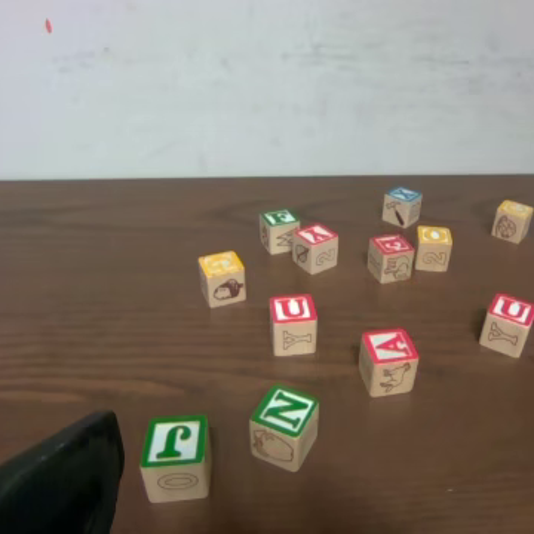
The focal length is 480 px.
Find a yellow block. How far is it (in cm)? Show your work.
Location: (223, 264)
Endpoints: (201, 267), (239, 260)
Apparent span = √((239 - 201)² + (267 - 260)²) = 39 px
Actual span ≈ 3.0 cm
Depth = focal length · actual span / apparent span = 480 · 3.0 / 39 = 36.9 cm
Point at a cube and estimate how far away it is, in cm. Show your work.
Location: (387, 349)
Endpoints: (388, 330), (388, 395)
Apparent span = 395 - 330 = 65 px
Actual span ≈ 4.2 cm
Depth = focal length · actual span / apparent span = 480 · 4.2 / 65 = 31.0 cm
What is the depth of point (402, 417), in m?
0.300
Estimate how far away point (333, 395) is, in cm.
31.3
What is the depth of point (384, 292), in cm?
40.8
